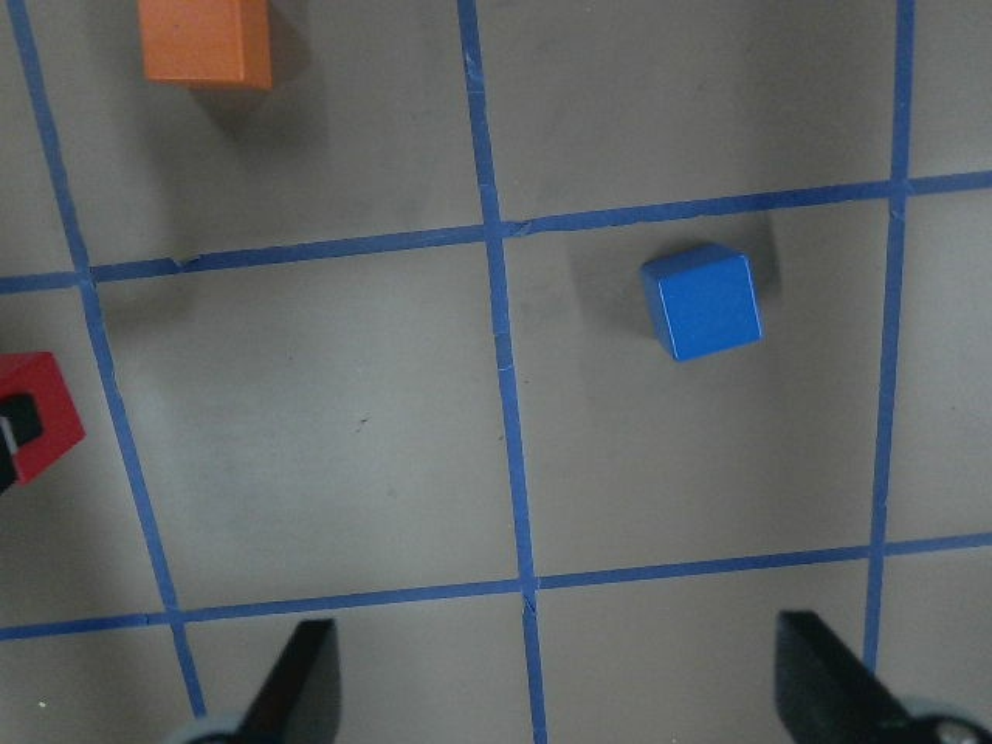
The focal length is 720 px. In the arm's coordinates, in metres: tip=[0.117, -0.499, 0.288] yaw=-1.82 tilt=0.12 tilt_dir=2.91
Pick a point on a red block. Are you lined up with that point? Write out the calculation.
Red block: pixel (25, 372)
Going straight down, the gripper lands at: (517, 359)
Error right in the picture ≈ -0.236 m
Error up in the picture ≈ 0.020 m
Picture right, in the arm's axes = (cos(yaw), sin(yaw)) = (cos(-1.82), sin(-1.82)) = (-0.247, -0.969)
Picture up, in the arm's axes = (-sin(yaw), cos(yaw)) = (0.969, -0.247)
Move = error right × picture right + error up × picture up = -0.236 × (-0.247, -0.969) + 0.020 × (0.969, -0.247) = (0.078, 0.224) m
Goal = tip + move = (0.117, -0.499) + (0.078, 0.224) = (0.195, -0.275) m
Distance to move = √(0.078² + 0.224²) = 0.237 m
Lined up (within 0.02 m)? 0.237 ≥ 0.02, so no
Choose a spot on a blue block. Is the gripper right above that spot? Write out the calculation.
Blue block: pixel (701, 287)
Going straight down, the gripper lands at: (517, 359)
Error right in the picture ≈ 0.097 m
Error up in the picture ≈ 0.048 m
Picture right, in the arm's axes = (cos(yaw), sin(yaw)) = (cos(-1.82), sin(-1.82)) = (-0.247, -0.969)
Picture up, in the arm's axes = (-sin(yaw), cos(yaw)) = (0.969, -0.247)
Move = error right × picture right + error up × picture up = 0.097 × (-0.247, -0.969) + 0.048 × (0.969, -0.247) = (0.023, -0.106) m
Goal = tip + move = (0.117, -0.499) + (0.023, -0.106) = (0.140, -0.605) m
Distance to move = √(0.023² + (-0.106)²) = 0.108 m
Lined up (within 0.02 m)? 0.108 ≥ 0.02, so no
